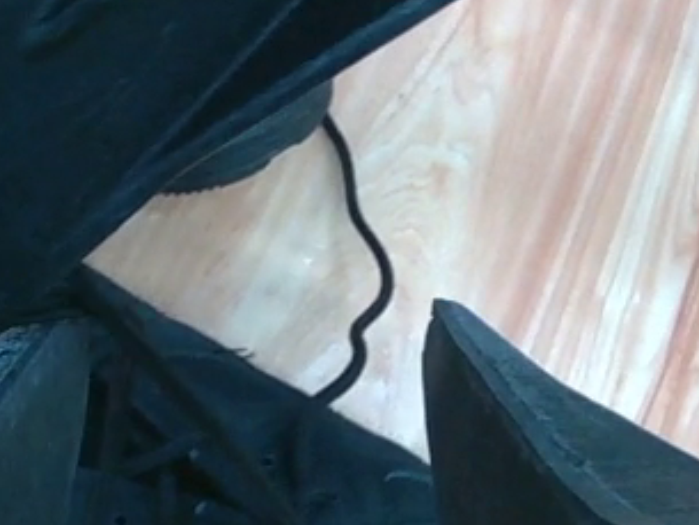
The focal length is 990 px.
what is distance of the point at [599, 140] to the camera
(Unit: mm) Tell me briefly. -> The camera is 386 millimeters from the point at [599, 140].
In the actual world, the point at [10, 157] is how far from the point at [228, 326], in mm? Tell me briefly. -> Around 227 millimeters, point to point.
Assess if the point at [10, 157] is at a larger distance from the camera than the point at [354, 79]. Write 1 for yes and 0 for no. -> 0
